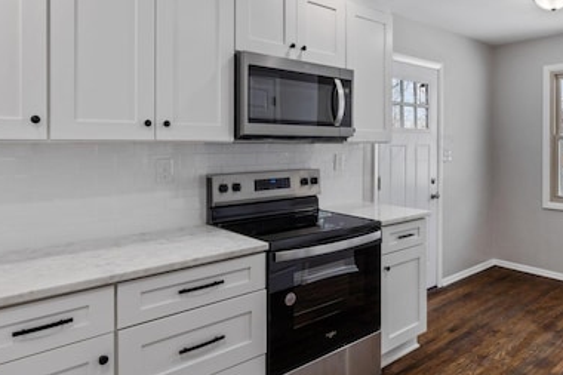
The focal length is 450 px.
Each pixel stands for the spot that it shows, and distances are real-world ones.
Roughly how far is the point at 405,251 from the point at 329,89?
43.7 inches

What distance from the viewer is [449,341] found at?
304 cm

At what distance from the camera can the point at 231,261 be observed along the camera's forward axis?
2.02m

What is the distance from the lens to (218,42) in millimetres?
2202

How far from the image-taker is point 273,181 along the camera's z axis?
2711 mm

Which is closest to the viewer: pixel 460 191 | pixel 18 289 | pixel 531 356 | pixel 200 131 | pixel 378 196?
pixel 18 289

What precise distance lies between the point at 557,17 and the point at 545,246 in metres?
2.20

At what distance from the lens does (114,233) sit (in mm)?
2324

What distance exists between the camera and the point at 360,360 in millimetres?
2522

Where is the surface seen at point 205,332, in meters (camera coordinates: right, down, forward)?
(-0.29, 0.59, 1.99)

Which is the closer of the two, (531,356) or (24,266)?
(24,266)

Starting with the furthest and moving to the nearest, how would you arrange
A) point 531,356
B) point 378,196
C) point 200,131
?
point 378,196 → point 531,356 → point 200,131

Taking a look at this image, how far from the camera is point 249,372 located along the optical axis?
6.95 ft

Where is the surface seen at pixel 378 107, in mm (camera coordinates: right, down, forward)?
(650, -533, 2881)

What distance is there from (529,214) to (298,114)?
3090mm

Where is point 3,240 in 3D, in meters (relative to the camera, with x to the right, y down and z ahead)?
(-1.11, 0.20, 2.09)

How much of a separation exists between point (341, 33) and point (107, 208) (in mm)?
1582

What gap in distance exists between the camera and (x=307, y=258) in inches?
87.0

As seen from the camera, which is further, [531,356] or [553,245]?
[553,245]

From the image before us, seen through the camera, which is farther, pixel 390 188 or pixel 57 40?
pixel 390 188

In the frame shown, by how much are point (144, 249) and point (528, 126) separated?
3804mm

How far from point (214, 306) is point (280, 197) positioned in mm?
917

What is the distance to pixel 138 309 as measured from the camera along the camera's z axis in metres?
1.82
